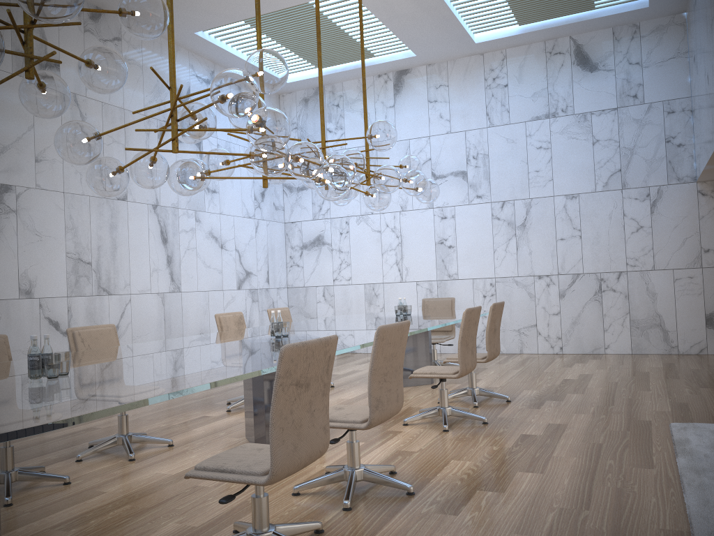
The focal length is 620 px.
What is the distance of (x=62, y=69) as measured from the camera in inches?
294

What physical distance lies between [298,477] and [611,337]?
22.7 feet

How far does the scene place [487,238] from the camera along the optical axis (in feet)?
33.7

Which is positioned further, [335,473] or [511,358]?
[511,358]

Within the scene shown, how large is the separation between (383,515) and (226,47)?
27.2 ft

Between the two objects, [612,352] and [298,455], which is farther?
[612,352]

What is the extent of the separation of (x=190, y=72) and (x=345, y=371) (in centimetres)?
519

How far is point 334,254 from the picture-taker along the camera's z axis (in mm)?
11474

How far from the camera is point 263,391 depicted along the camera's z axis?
4.74m

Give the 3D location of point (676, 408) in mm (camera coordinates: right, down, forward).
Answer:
(2842, 1249, 5496)

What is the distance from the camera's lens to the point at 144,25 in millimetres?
3489

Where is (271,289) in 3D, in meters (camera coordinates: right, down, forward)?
(-1.57, 0.39, 11.39)

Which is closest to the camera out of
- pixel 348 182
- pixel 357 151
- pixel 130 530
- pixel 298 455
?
pixel 298 455

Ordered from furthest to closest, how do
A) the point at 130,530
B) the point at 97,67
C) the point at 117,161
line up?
1. the point at 117,161
2. the point at 97,67
3. the point at 130,530

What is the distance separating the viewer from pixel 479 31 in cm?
968

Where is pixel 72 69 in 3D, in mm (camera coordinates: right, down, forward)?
(-3505, -2441, 7610)

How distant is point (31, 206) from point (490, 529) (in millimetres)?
6205

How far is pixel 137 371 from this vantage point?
3151 mm

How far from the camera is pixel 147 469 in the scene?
4353mm

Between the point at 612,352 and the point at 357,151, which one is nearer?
the point at 357,151

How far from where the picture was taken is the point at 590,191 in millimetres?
9600

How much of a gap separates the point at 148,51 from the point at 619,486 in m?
8.18

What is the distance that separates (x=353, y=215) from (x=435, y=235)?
63.3 inches
